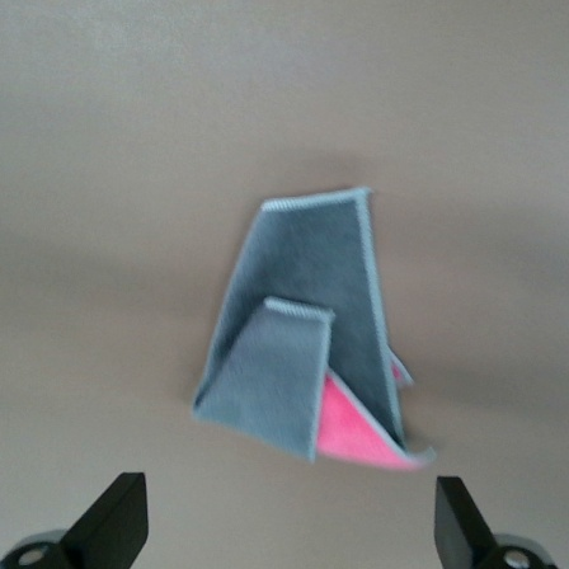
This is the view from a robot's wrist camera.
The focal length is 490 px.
breadth of the towel ... 0.128 m
